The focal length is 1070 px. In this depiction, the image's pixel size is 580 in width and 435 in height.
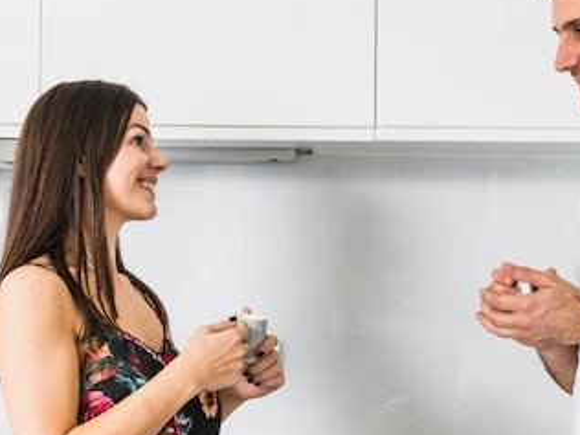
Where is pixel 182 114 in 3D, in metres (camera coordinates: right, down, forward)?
(-0.20, -0.19, 1.99)

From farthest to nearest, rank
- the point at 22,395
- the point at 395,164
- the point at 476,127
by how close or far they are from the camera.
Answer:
the point at 395,164 > the point at 476,127 > the point at 22,395

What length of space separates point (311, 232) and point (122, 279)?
2.60 feet

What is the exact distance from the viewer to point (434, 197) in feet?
7.67

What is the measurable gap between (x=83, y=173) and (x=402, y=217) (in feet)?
3.25

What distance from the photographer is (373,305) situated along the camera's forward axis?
233 centimetres

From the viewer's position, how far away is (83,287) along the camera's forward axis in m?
1.47

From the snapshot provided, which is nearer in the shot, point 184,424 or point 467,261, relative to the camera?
point 184,424

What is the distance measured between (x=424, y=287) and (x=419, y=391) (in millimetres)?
230

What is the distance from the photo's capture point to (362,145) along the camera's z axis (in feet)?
6.96

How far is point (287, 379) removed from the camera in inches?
91.4

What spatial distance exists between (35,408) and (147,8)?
0.90 meters

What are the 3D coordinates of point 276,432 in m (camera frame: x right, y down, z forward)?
(-0.03, 0.47, 2.31)

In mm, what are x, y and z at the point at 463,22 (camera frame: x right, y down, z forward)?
(321, -359, 1989)

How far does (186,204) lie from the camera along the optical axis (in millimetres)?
2344

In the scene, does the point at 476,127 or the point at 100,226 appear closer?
the point at 100,226

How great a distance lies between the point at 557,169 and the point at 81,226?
3.99 feet

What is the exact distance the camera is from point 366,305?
234 centimetres

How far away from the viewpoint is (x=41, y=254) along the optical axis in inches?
57.3

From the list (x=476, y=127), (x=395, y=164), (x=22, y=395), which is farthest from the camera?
(x=395, y=164)

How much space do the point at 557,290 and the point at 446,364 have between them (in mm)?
945

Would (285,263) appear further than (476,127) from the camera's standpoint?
Yes

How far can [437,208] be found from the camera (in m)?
2.34
